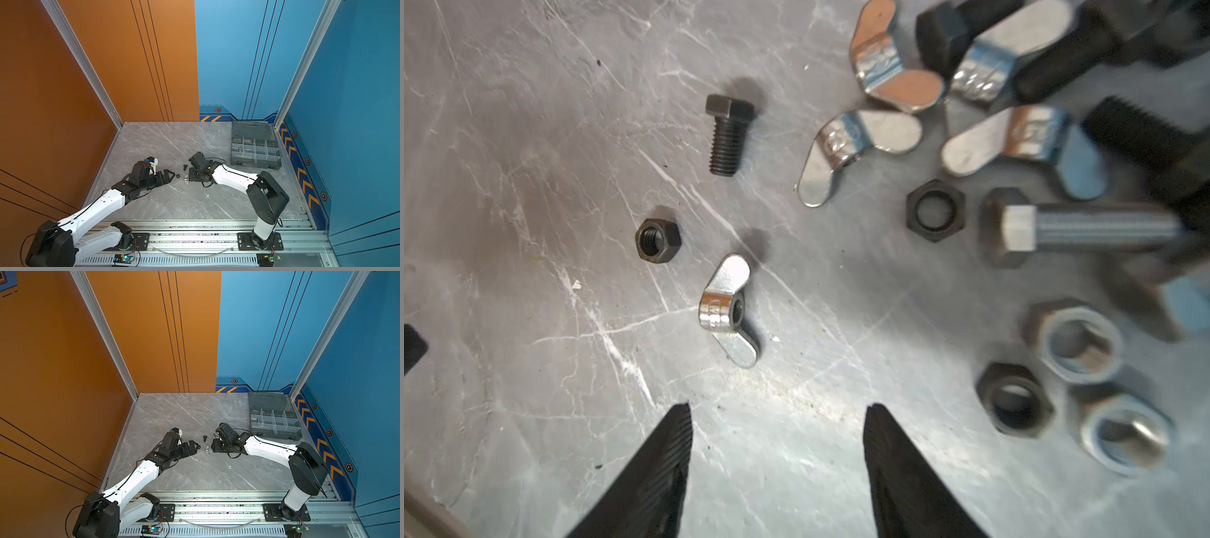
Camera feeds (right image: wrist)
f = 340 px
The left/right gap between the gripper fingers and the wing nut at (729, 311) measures 2.1 cm to the left.
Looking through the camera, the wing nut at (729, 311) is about 15.5 cm away.
